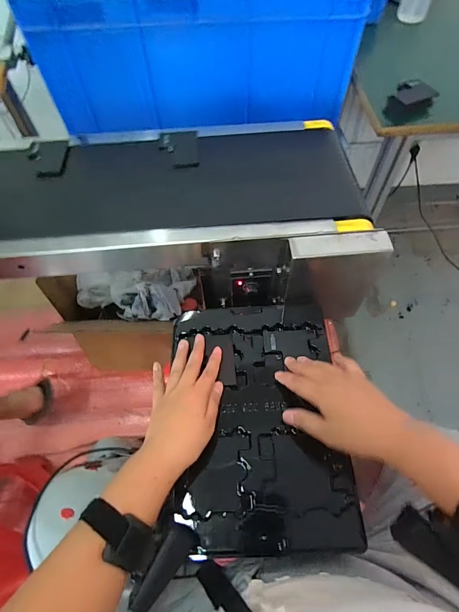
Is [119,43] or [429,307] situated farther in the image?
[429,307]

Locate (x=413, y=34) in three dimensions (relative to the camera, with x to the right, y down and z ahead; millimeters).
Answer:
(470, -694, 847)

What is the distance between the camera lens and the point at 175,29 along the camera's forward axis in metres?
0.566

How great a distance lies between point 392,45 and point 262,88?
0.497 meters

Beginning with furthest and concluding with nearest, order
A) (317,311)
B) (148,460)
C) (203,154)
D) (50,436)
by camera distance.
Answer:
(50,436) > (203,154) > (317,311) > (148,460)

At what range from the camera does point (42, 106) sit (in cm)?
83.8

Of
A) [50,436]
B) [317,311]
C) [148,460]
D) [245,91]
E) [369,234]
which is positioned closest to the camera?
[148,460]

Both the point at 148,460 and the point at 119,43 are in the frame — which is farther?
the point at 119,43

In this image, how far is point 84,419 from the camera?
1124 mm

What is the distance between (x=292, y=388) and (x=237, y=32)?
594mm

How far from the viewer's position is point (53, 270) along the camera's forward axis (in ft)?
2.926

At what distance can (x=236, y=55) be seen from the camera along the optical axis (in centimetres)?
59.6

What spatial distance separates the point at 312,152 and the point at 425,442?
616 millimetres

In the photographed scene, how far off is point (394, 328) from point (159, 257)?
0.890 m

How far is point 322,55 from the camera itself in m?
0.584

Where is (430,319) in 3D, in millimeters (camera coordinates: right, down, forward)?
(777, 53, 1282)

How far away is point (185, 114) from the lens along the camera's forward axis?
0.684 meters

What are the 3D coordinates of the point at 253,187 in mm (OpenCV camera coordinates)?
(66, -326, 913)

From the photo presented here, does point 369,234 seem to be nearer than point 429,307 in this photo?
Yes

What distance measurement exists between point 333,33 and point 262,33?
11.8cm

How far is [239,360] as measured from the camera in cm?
45.1

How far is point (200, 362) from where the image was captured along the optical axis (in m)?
0.437

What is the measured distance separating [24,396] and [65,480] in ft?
1.801
